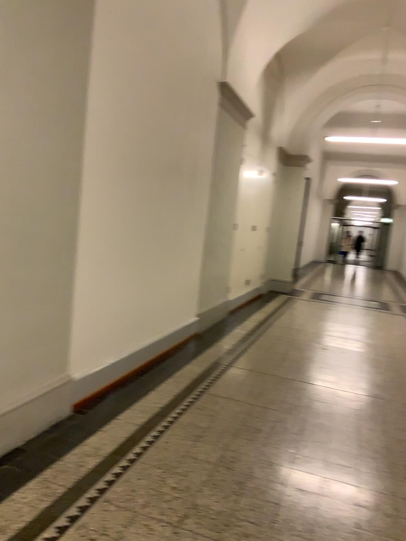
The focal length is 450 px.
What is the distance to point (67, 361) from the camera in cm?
294

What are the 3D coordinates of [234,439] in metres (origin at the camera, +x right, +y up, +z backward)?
(0.21, -1.14, -2.93)

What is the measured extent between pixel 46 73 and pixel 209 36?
8.67 feet

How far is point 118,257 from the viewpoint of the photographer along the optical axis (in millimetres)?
3400

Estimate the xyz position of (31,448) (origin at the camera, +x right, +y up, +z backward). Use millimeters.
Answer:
(-973, -1047, -2561)

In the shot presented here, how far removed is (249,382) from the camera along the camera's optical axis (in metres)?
4.02

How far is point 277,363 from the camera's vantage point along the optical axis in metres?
4.64

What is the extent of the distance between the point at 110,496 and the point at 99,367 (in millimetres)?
1226

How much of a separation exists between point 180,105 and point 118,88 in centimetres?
107

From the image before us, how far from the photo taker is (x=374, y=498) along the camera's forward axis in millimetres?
2467

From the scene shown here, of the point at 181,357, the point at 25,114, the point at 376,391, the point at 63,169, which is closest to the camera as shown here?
the point at 25,114

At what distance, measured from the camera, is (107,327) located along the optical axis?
3.40 meters

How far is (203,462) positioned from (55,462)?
2.71ft

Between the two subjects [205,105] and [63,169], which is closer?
[63,169]

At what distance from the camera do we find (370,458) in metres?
2.89

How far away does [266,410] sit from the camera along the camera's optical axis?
346cm

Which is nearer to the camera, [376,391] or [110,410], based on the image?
[110,410]

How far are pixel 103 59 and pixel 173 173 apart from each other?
4.55 ft

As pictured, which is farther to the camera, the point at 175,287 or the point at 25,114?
the point at 175,287

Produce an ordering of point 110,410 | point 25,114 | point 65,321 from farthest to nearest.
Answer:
point 110,410
point 65,321
point 25,114

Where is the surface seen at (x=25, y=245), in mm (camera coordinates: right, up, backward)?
(-953, 105, -2418)

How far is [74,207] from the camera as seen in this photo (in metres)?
2.79

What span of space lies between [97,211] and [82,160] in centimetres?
38
